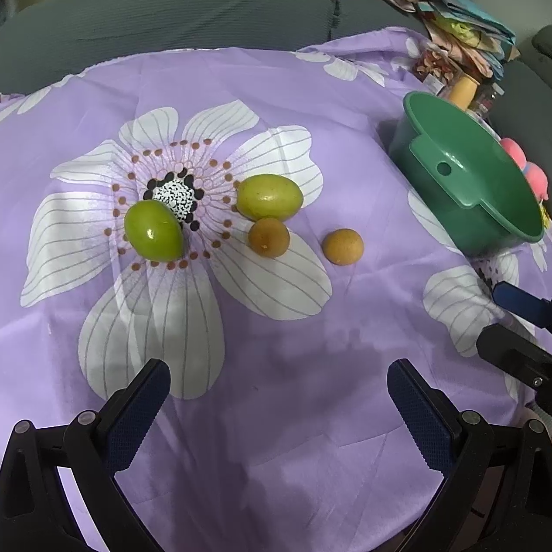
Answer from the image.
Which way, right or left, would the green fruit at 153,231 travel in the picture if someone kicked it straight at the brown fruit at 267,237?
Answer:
right
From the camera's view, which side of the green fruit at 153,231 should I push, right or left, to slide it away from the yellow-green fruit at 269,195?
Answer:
right
